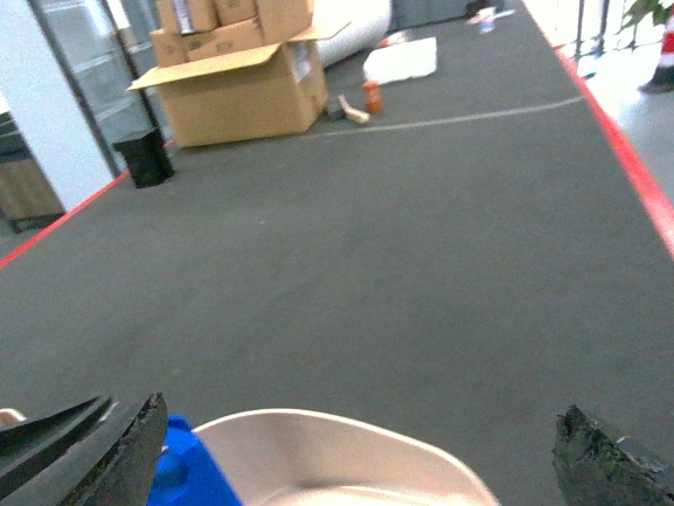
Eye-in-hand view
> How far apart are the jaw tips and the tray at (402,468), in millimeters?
About 168 millimeters.
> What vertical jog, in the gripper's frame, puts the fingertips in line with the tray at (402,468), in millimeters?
Down 136 millimeters.
